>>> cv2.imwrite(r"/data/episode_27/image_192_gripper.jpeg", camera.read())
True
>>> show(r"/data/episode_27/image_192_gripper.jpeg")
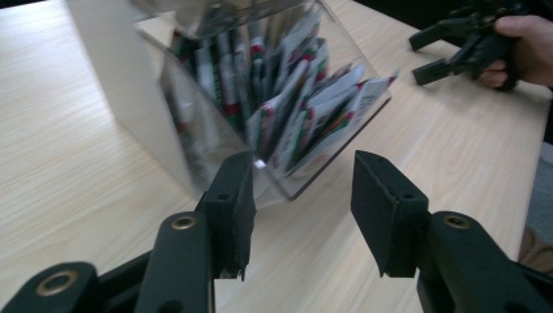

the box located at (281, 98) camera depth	147 mm
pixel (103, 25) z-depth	161 mm
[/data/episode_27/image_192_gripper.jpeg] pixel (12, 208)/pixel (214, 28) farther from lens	pixel (12, 208)
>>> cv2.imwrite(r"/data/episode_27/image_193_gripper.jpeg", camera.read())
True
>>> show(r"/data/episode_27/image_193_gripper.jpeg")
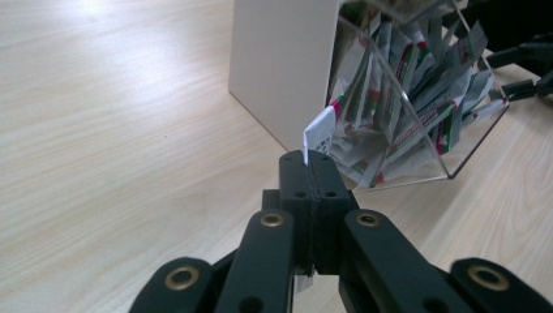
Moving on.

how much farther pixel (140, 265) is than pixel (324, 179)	78 mm
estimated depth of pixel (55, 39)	279 mm
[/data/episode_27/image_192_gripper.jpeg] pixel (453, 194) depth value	259 mm
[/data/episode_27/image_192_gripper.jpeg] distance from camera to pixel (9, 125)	240 mm
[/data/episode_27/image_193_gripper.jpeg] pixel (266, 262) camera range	57 mm
